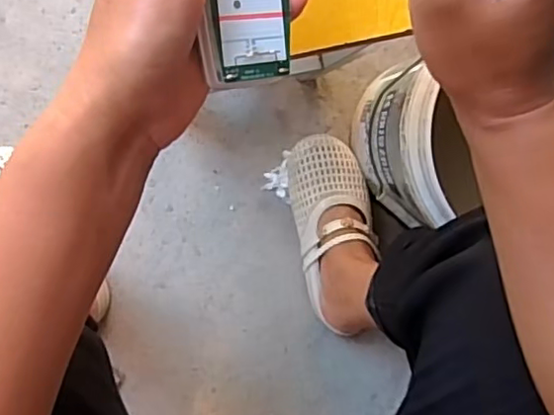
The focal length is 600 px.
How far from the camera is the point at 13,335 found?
242 mm

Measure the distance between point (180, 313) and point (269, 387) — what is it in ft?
0.50

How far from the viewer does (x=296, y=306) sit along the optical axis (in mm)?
840

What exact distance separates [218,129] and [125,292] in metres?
0.25

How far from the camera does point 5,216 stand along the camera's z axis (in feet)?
0.76

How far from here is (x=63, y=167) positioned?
0.745 feet

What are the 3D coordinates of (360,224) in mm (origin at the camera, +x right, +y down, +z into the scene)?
(99, 17, 781)

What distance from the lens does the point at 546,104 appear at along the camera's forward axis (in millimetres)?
250

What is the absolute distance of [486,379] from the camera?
15.75 inches

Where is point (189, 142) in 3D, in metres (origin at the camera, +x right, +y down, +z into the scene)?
(-0.121, -0.089, 0.795)

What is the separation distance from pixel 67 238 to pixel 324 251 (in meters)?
0.55

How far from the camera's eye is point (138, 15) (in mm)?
212

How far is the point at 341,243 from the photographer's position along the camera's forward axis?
76.3 cm

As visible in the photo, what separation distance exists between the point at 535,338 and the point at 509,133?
0.12 metres

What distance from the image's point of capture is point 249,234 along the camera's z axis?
82.3 cm

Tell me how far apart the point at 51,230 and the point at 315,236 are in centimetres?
56.2

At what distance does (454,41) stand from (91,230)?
16.0 centimetres

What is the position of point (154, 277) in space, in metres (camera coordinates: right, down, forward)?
(-0.166, 0.089, 0.806)
